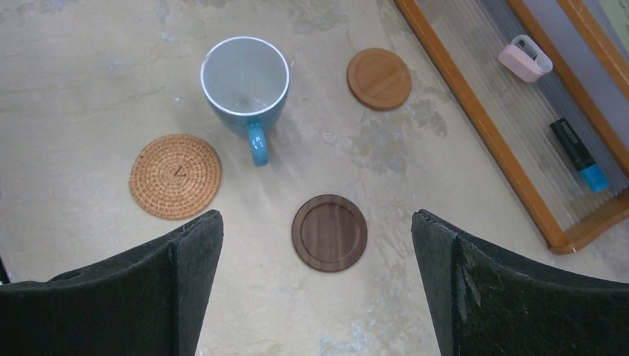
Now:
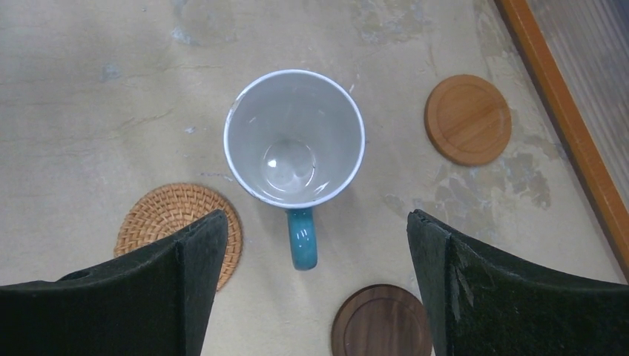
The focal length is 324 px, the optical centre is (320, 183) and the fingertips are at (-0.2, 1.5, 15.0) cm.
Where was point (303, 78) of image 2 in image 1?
[248, 43]
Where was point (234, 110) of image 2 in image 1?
[204, 67]
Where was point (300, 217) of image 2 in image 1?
[255, 127]
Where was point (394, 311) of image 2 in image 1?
[336, 212]
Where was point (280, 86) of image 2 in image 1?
[234, 50]
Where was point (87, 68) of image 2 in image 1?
[100, 63]
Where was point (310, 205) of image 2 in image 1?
[258, 113]
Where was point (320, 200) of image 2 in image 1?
[265, 111]
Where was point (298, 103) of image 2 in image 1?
[248, 65]
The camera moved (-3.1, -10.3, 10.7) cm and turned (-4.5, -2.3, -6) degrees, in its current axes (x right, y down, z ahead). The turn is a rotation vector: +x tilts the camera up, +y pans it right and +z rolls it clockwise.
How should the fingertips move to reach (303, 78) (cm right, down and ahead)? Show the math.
Match in image 1: (248, 43)
Lens distortion: small
Without the rotation = (248, 43) rotated by (4.5, 2.3, 6) degrees = (276, 6)
Parallax in y = 6 − 78 = -72 px
Pixels from centre = 6 − 183 = -177 px
Depth = (focal length × move down − pixels from centre × move ahead) ÷ parallax = (324 × (-10.3) − (-177) × 10.7) ÷ (-72) = (-3337.2 − (-1893.9)) ÷ (-72) = -1443.3 ÷ (-72) = 20.0 cm
Right of the camera = (x − centre x) × depth ÷ focal length = (303 − 320) × 20.0 ÷ 324 = -1.0 cm
Down from the camera = (y − centre y) × depth ÷ focal length = (78 − 183) × 20.0 ÷ 324 = -6.5 cm
Offset = (right, down, depth) − fingertips = (-1.0, -6.5, 20.0) − (-0.2, 1.5, 15.0) = (-0.8, -8.0, 5.0) cm
Between the fingers? no
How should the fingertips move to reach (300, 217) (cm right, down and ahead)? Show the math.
Match in image 1: (255, 127)
Lens distortion: small
Without the rotation = (255, 127) rotated by (4.5, 2.3, 6) degrees = (275, 95)
Parallax in y = 95 − 217 = -122 px
Pixels from centre = 95 − 183 = -88 px
Depth = (focal length × move down − pixels from centre × move ahead) ÷ parallax = (324 × (-10.3) − (-88) × 10.7) ÷ (-122) = (-3337.2 − (-941.6)) ÷ (-122) = -2395.6 ÷ (-122) = 19.6 cm
Right of the camera = (x − centre x) × depth ÷ focal length = (300 − 320) × 19.6 ÷ 324 = -1.2 cm
Down from the camera = (y − centre y) × depth ÷ focal length = (217 − 183) × 19.6 ÷ 324 = 2.1 cm
Offset = (right, down, depth) − fingertips = (-1.2, 2.1, 19.6) − (-0.2, 1.5, 15.0) = (-1.0, 0.6, 4.6) cm
Between the fingers? no
